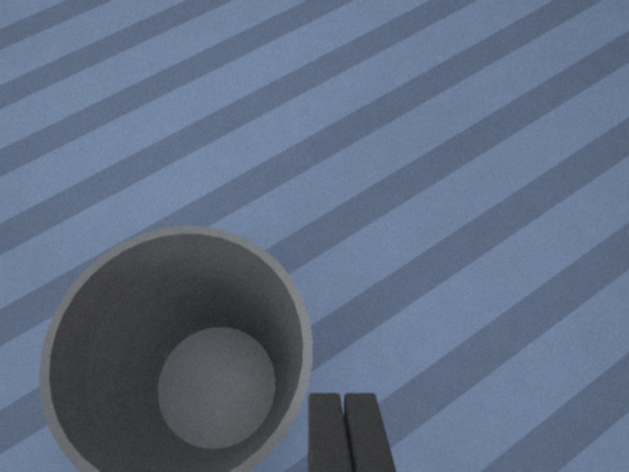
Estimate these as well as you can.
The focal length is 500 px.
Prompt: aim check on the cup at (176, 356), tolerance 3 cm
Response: No

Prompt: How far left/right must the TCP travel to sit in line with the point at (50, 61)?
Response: 16.4 cm to the left

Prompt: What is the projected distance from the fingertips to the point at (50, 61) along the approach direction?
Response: 23.5 cm

